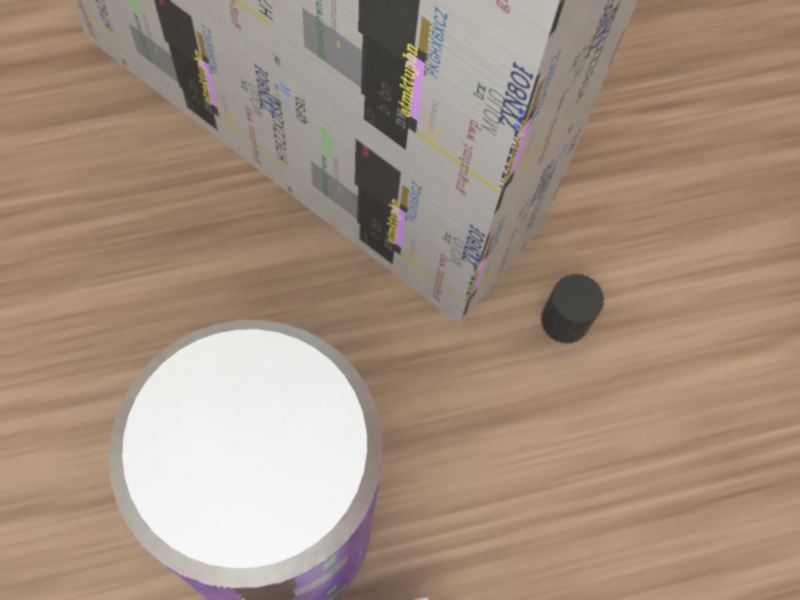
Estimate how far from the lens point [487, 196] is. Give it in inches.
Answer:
Point [487, 196] sits about 11.9 in away.
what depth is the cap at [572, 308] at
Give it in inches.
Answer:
I'd estimate 14.8 in.
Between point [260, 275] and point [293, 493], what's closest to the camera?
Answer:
Point [293, 493] is the nearer one.
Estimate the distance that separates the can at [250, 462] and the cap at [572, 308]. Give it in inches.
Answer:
I'd say 6.4 in.
